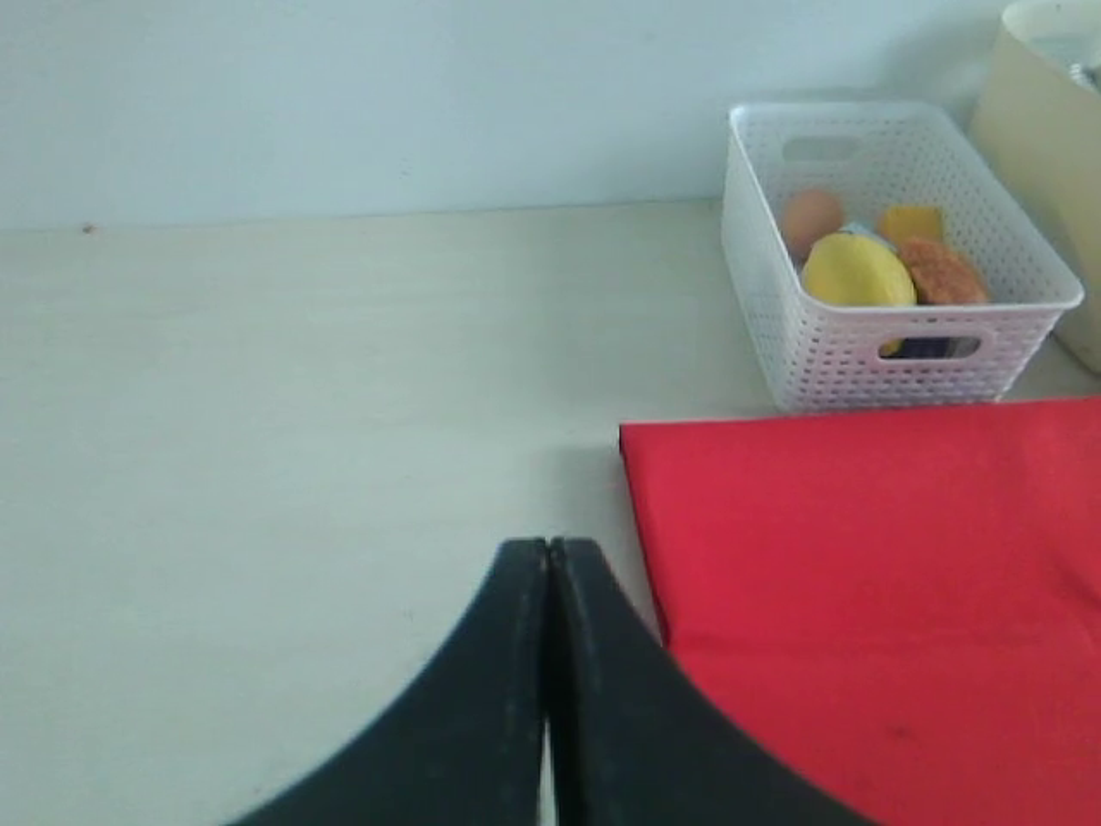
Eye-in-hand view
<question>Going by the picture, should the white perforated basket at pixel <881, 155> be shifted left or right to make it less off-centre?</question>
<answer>left</answer>
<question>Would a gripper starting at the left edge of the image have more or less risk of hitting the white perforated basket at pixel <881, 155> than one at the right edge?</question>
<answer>less</answer>
